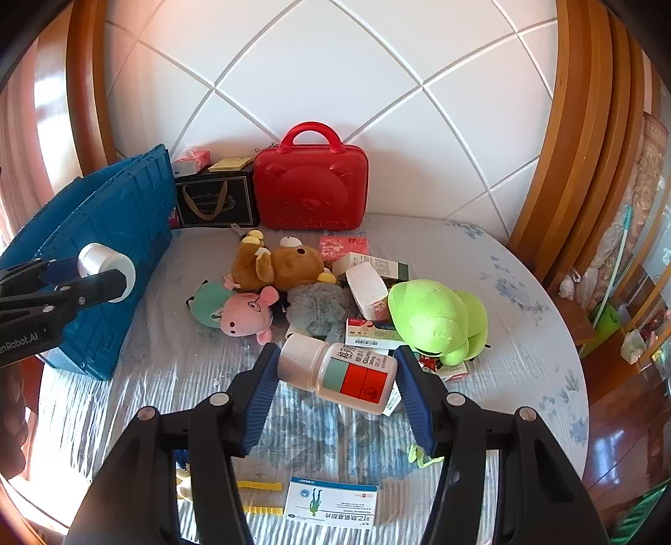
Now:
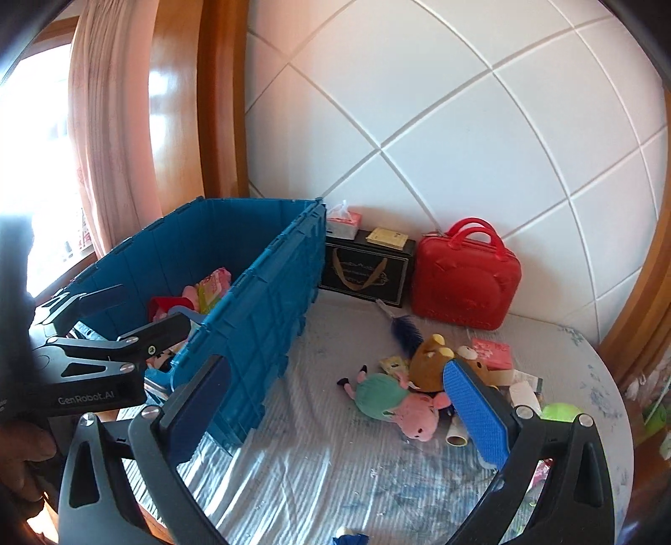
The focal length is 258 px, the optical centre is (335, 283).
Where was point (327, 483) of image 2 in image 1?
[176, 397]
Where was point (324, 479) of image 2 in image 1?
[173, 394]
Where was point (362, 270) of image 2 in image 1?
[211, 199]
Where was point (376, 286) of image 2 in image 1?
[227, 211]
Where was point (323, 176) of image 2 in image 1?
[172, 128]
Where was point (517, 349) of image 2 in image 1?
[388, 244]
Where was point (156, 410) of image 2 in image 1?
on the gripper
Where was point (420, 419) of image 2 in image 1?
[231, 313]
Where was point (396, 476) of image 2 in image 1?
hidden
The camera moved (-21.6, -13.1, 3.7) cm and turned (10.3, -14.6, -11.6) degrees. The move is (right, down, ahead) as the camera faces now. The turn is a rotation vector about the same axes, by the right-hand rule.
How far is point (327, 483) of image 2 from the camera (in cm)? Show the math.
Same point in image 1: (176, 397)
Lens distortion: too large to triangulate
Estimated depth ~ 35.2 cm
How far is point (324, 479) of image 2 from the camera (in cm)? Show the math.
Same point in image 1: (173, 394)
Lens distortion: too large to triangulate
Estimated depth ~ 35.7 cm
